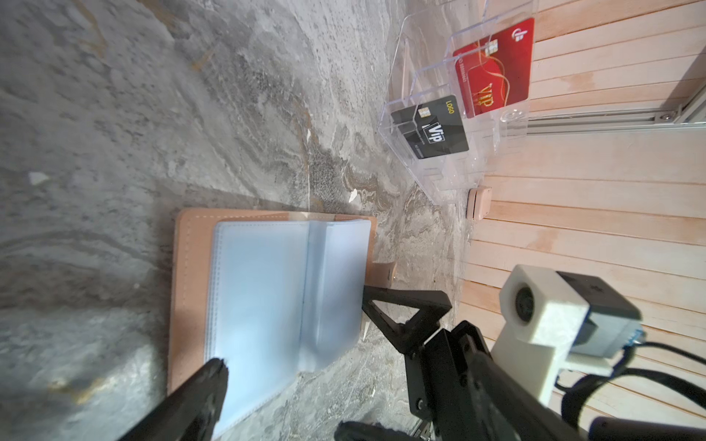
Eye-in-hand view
- The card holder located at (x=267, y=290) — depth? Answer in a sentence.
- From the lens, the card holder located at (x=267, y=290) is about 0.129 metres away.
- The point at (x=113, y=354) or the point at (x=504, y=102), farther from camera? Answer in a sentence.
- For the point at (x=113, y=354) versus the point at (x=504, y=102), the deeper object is the point at (x=504, y=102).
- Could you estimate how far the point at (x=58, y=369) is from the camera? Answer in a sentence.
- In camera coordinates, the point at (x=58, y=369) has a depth of 0.078 metres.
- how far the card holder located at (x=267, y=290) from the point at (x=58, y=369)
Reply in plain English.
- Straight-line distance, the card holder located at (x=267, y=290) to the point at (x=58, y=369): 0.072 metres.
- closer one? the point at (x=371, y=63) / the point at (x=480, y=282)
Answer in a sentence.
- Out of the point at (x=371, y=63) and the point at (x=480, y=282), closest to the camera is the point at (x=371, y=63).
- Estimate, in the real 3D scene, the distance from the point at (x=280, y=326) to the point at (x=504, y=102). Reply in plain English.
- Straight-line distance, the point at (x=280, y=326) to the point at (x=504, y=102): 0.273 metres.
